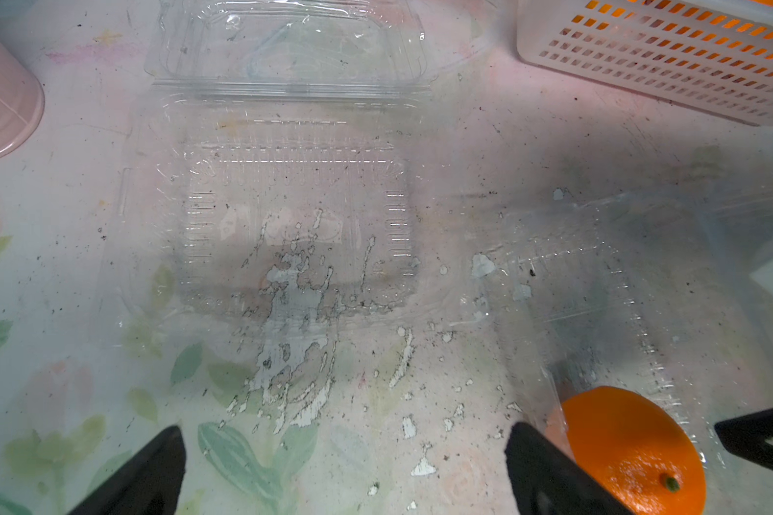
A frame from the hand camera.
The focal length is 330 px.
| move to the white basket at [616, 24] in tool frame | Right: 21.7 centimeters, up: 11.4 centimeters and forward: 24.7 centimeters. |
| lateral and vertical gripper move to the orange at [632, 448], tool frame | Right: 15.9 centimeters and down: 9.1 centimeters. |
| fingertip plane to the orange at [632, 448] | 5.2 centimeters. |
